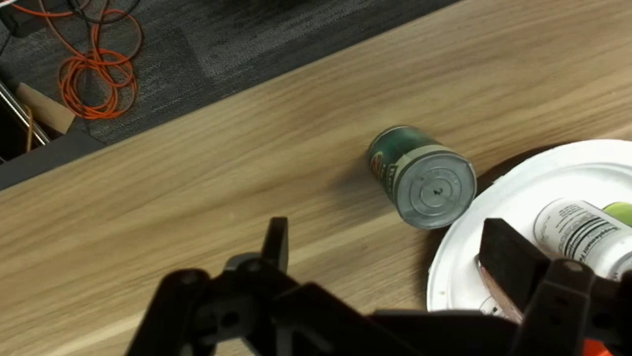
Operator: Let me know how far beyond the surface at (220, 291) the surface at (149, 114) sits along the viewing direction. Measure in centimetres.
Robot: About 114.8 cm.
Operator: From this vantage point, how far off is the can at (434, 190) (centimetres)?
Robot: About 19.4 cm.
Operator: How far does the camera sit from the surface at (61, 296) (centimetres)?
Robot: About 26.2 cm.
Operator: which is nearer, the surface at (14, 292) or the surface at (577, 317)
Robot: The surface at (577, 317).
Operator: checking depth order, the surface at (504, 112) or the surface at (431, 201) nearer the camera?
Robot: The surface at (431, 201).
